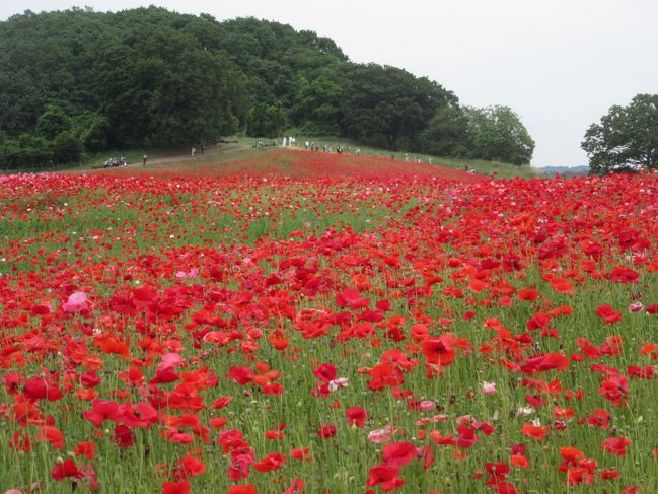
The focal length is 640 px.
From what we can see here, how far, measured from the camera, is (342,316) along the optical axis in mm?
3262

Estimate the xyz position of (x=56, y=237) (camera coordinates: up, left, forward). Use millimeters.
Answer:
(219, 6538, 15255)

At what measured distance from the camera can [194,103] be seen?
48665mm

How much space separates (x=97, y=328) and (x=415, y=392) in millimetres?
2482

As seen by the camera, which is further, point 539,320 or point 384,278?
point 384,278

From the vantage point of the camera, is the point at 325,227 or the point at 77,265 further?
the point at 325,227

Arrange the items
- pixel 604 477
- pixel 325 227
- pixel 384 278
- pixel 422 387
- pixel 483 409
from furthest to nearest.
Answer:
1. pixel 325 227
2. pixel 384 278
3. pixel 422 387
4. pixel 483 409
5. pixel 604 477

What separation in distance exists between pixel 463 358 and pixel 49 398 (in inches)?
94.9

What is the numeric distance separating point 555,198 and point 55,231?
1188 centimetres

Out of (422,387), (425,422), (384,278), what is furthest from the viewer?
(384,278)

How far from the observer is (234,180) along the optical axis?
24.3m

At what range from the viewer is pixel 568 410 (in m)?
2.56

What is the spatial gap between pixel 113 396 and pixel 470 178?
30.0m

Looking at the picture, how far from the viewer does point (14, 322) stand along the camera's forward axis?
4.83 m

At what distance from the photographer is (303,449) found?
234cm

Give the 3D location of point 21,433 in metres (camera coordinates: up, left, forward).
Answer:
(-0.84, 1.39, 2.87)

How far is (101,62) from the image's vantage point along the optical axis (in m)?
55.7

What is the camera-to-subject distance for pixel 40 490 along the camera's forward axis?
234 cm

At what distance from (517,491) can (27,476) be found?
2.05 metres

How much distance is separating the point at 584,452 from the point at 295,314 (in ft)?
5.68

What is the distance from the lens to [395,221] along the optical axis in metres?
11.8

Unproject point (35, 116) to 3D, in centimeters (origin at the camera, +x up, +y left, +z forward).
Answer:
(1423, 3187, 6921)
